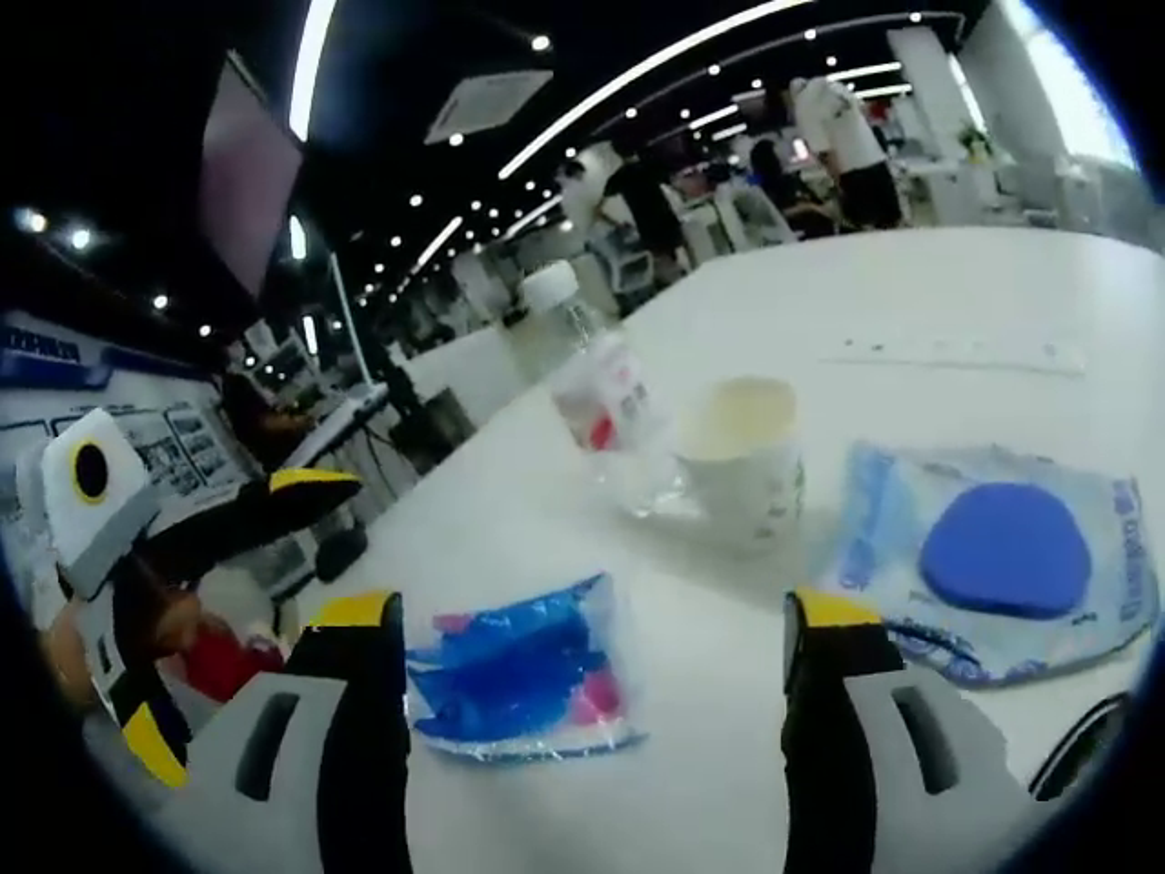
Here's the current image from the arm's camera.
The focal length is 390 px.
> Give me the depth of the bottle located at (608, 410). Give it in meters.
The bottle located at (608, 410) sits about 0.22 m away.
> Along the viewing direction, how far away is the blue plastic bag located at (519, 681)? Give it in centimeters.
16 cm, roughly.
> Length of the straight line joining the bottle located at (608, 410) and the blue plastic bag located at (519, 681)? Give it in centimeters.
Looks like 16 cm.
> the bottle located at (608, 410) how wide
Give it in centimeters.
Around 5 cm, I'd say.
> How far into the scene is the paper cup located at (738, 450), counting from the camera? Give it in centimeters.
16 cm from the camera.
